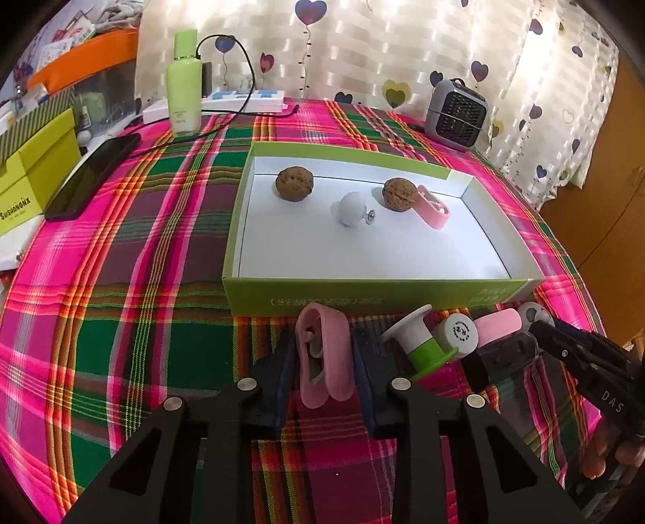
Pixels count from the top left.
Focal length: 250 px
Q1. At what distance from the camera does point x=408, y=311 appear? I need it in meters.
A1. approximately 0.148 meters

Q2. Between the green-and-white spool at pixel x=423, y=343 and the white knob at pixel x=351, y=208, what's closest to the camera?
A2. the green-and-white spool

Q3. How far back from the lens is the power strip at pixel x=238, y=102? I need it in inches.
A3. approximately 12.2 inches

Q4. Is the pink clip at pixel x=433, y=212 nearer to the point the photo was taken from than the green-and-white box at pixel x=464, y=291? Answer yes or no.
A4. no

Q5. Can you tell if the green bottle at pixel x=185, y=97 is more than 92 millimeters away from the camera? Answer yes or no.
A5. yes

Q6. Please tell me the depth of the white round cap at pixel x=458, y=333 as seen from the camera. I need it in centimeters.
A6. approximately 12.6 centimeters

